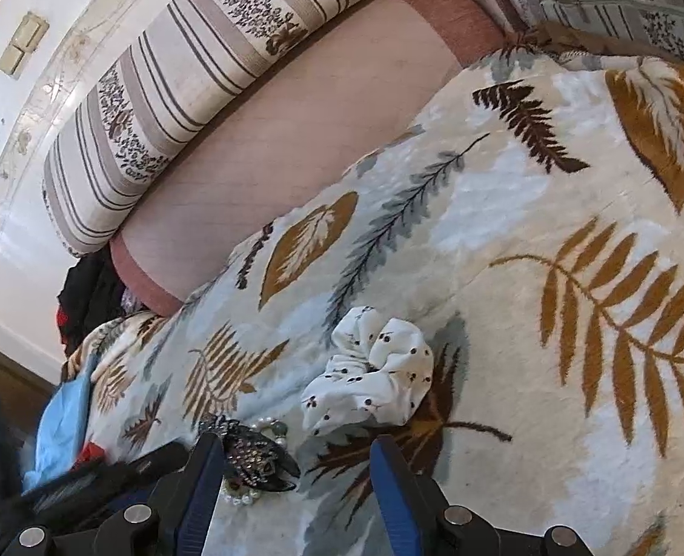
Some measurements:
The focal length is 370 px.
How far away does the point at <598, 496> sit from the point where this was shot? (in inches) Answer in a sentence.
I'd estimate 4.5 inches.
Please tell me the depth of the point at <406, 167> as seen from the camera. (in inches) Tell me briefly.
Close to 15.6 inches.
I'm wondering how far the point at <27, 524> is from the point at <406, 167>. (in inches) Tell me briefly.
Approximately 17.2 inches.
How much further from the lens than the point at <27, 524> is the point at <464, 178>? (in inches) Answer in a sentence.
I'd say 8.6 inches.
